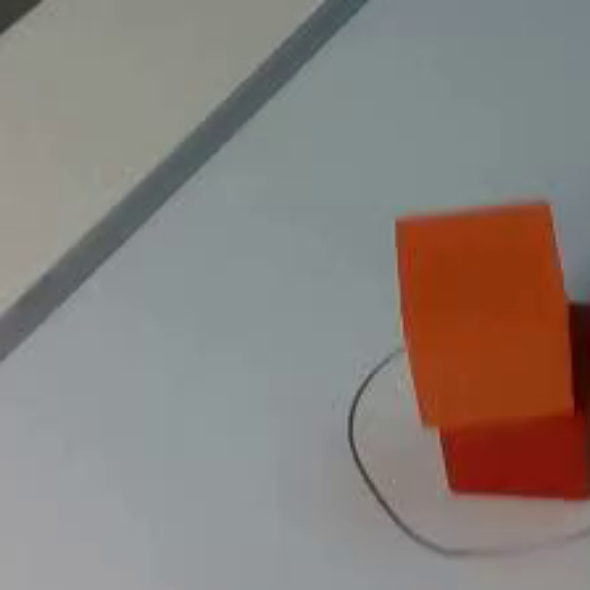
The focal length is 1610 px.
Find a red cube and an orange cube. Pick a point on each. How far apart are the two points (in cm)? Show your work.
Red cube: pixel (533, 454), depth ≈ 53.3 cm
Orange cube: pixel (485, 322), depth ≈ 47.9 cm
Offset in the image plane ≈ 4.5 cm
Depth offset = 53.3 − 47.9 = 5.4 cm
Straight-line distance = √(offset in the image plane² + depth offset²) = √(4.5² + 5.4²) = 7.0 cm
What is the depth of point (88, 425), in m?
0.605
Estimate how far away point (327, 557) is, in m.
0.556
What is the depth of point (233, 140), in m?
0.687
